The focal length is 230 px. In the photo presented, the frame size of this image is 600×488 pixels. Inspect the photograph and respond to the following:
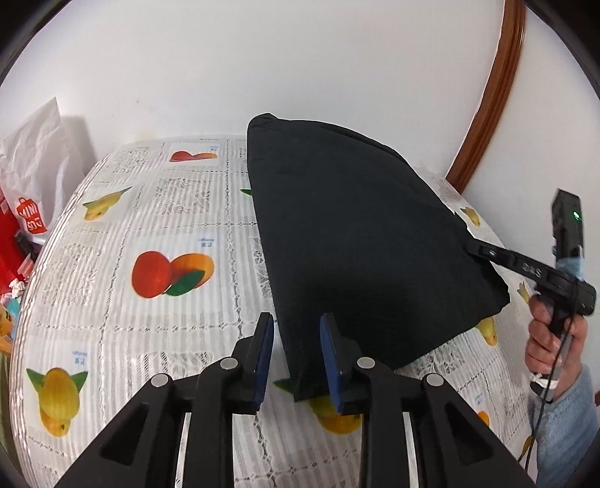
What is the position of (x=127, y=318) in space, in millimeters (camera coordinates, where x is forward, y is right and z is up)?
(151, -140, -50)

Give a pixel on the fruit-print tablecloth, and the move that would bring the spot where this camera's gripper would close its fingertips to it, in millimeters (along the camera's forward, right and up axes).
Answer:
(157,233), offset (85, -148, 62)

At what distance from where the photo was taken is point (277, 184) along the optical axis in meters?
0.22

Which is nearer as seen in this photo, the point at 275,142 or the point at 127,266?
the point at 127,266

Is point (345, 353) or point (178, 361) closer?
point (345, 353)

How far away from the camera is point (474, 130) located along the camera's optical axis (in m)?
0.44

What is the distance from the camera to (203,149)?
0.36 m

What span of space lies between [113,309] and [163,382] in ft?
0.47

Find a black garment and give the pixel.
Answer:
[359,247]

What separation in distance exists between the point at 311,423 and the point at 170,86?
523 mm

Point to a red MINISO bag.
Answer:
(29, 222)

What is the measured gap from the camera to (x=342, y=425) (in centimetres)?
13.5

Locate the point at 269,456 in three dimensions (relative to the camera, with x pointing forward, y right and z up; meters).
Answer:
(0.111, -0.017, -0.132)

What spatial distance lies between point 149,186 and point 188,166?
0.07 meters

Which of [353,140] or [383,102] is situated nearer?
[353,140]

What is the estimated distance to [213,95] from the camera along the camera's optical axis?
33.3cm

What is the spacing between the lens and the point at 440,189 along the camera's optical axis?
0.47 metres

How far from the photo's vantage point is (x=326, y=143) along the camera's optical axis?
0.29 metres

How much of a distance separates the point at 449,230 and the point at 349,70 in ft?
1.21

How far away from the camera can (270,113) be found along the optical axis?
1.234 ft
